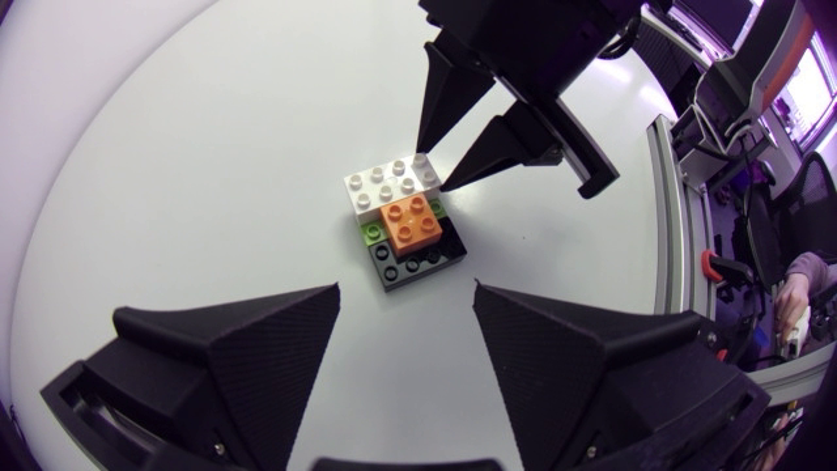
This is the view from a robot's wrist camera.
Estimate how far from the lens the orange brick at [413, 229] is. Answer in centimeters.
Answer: ~19.2 cm
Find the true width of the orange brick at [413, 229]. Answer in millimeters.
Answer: ~31 mm
